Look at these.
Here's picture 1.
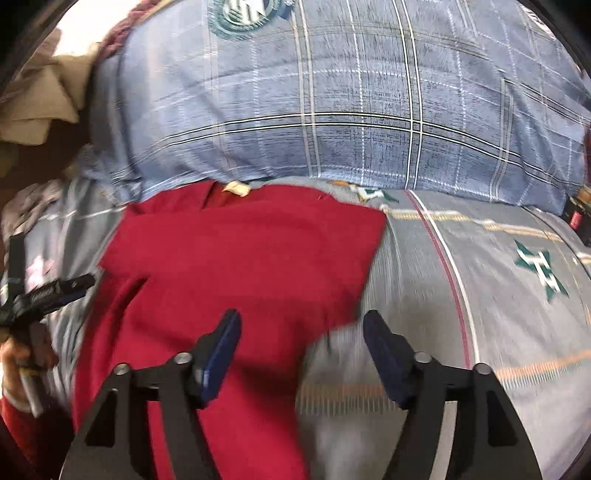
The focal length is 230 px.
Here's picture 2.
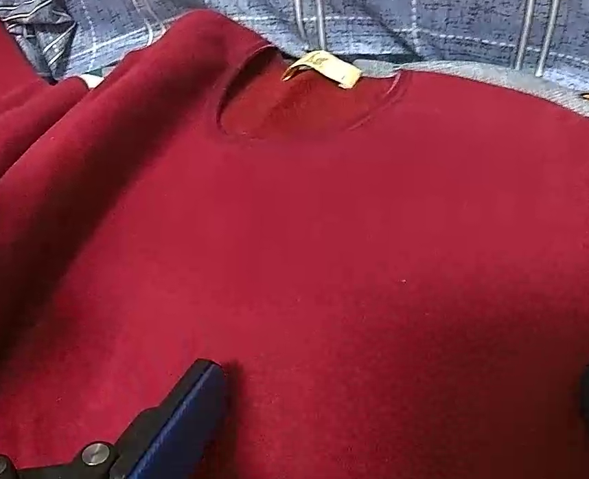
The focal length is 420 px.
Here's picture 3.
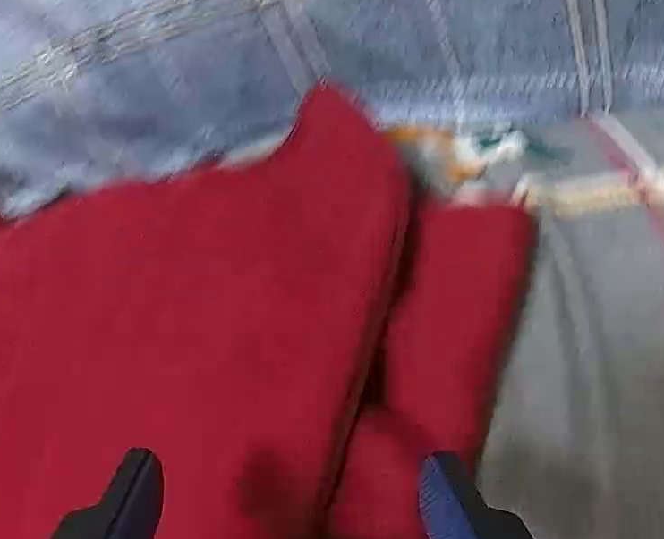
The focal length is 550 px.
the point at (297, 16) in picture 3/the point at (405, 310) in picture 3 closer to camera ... The point at (405, 310) in picture 3
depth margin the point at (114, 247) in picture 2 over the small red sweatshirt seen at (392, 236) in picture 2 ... 2.5 cm
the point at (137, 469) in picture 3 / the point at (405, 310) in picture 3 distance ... 10.3 cm
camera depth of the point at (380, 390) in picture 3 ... 16.2 cm
